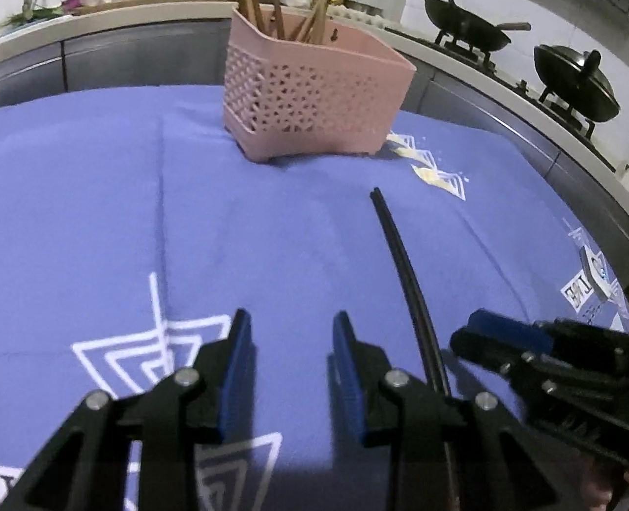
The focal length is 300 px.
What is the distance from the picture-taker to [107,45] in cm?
39.3

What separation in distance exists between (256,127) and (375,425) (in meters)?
0.21

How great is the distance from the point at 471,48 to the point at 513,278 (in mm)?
956

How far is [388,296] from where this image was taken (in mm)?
187

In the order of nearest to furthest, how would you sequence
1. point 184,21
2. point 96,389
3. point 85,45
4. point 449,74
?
point 96,389, point 85,45, point 184,21, point 449,74

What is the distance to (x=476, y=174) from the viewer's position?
371mm

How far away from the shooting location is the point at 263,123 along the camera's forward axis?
0.713 feet

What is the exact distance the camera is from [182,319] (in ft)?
0.46

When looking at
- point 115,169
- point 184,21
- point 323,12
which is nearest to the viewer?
point 115,169

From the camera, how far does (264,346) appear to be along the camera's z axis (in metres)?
0.14

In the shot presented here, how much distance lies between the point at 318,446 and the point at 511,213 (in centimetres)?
35.5

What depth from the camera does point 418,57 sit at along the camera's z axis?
0.63 m

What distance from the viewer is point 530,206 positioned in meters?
0.37

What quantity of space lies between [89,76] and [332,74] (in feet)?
1.83

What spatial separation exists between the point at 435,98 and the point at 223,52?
1.800ft

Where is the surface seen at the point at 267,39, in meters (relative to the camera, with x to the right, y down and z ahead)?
(-0.029, -0.144, 0.164)

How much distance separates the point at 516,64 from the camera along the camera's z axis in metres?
0.81

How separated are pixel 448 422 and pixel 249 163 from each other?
0.23m

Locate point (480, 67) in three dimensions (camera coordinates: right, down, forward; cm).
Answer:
(47.8, -51.9, 63.6)

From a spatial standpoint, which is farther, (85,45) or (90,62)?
(90,62)

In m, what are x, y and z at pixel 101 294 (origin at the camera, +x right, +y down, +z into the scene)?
(-0.112, 0.021, 0.131)

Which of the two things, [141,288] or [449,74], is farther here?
[449,74]

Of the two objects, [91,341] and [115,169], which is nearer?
[91,341]
